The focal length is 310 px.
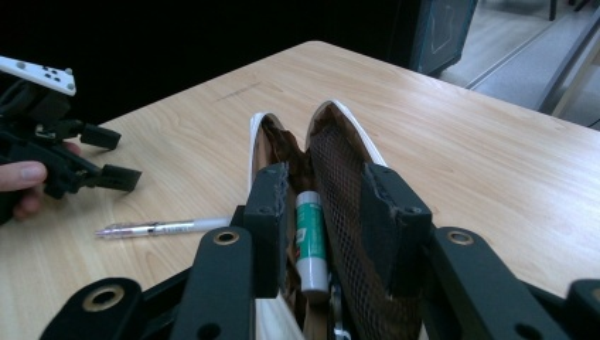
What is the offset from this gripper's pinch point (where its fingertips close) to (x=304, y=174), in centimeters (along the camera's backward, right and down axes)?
(-20.7, -0.3, -0.1)

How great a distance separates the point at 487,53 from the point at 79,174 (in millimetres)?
2377

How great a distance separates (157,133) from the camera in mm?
418

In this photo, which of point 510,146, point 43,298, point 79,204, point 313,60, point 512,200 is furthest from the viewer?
point 313,60

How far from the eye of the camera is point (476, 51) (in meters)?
2.030

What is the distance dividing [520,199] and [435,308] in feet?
0.969

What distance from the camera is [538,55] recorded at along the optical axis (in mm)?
1932

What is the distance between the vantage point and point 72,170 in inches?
11.08

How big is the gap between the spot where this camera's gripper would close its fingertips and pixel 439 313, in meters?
0.056

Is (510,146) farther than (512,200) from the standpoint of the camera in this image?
Yes

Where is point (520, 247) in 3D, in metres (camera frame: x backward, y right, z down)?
(-0.260, 0.188, 0.066)

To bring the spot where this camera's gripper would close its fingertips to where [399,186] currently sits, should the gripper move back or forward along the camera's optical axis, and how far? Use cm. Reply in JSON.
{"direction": "back", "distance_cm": 2.5}

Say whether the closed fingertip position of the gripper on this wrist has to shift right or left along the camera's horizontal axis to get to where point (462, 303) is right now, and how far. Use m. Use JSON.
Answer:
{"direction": "right", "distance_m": 0.021}

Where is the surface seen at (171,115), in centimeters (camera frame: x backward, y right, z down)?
(-45.1, -18.7, -8.0)

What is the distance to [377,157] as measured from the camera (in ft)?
0.603

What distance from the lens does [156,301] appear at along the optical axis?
6.3 centimetres

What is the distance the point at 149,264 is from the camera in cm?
26.9

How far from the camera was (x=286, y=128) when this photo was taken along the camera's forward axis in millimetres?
411

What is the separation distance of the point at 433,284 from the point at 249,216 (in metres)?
0.046

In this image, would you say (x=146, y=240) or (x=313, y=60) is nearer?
(x=146, y=240)

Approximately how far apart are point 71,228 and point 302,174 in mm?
236

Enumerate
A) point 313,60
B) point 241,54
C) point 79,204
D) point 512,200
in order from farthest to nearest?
point 241,54 → point 313,60 → point 79,204 → point 512,200

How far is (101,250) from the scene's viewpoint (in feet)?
0.928

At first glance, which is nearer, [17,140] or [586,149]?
[17,140]

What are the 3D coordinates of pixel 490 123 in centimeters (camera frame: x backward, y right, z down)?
(-39.2, 24.5, -5.9)

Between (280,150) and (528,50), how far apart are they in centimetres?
240.3

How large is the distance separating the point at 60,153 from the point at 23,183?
0.036 meters
